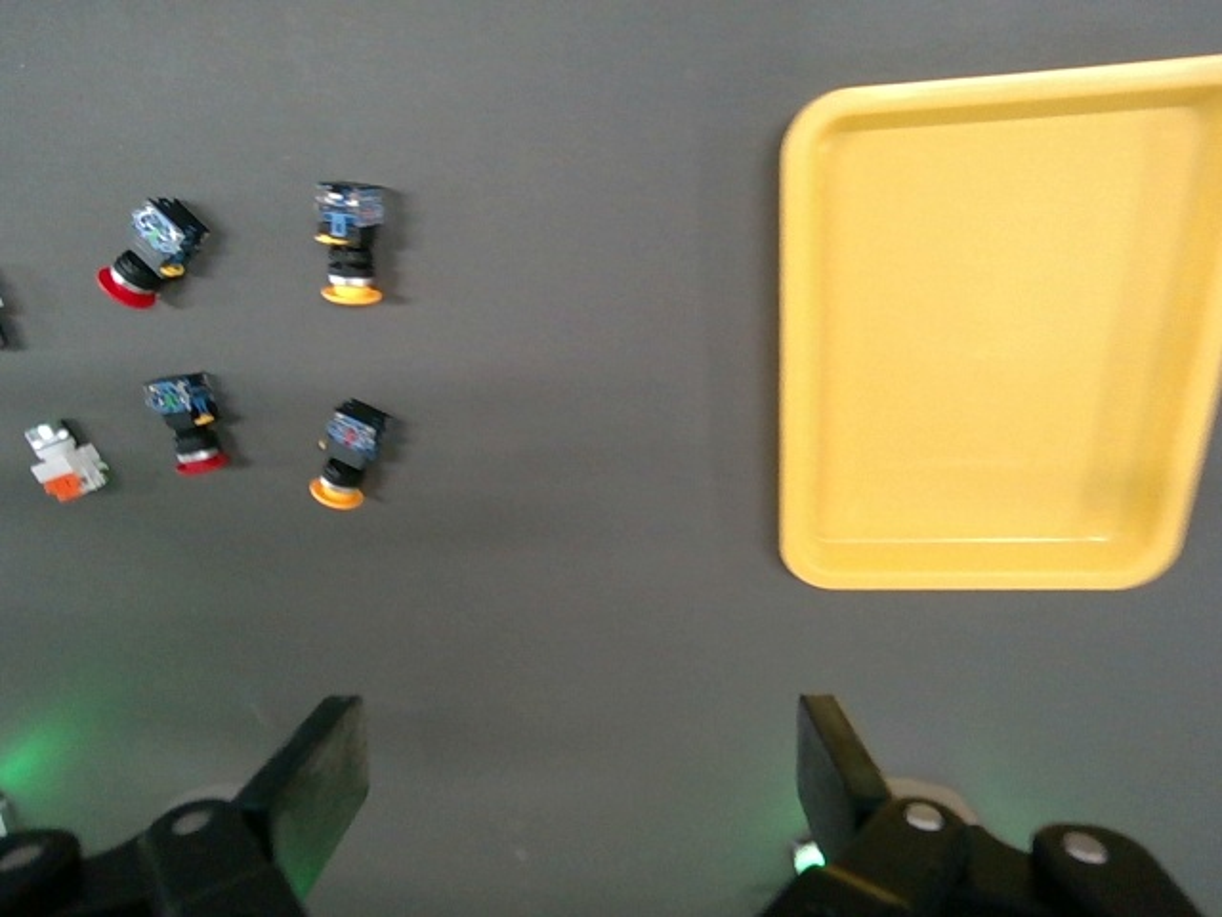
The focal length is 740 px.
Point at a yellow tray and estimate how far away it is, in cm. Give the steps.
Pixel: (993, 323)
Endpoints: (999, 77), (999, 589)
Size in the image = 589 − 77 = 512 px
True size ≈ 33.4 cm
Depth = focal length × true size ÷ size in the image = 740 × 33.4 ÷ 512 = 48.3 cm
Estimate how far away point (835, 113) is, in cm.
41.7
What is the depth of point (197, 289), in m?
0.546
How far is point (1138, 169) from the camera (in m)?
0.431
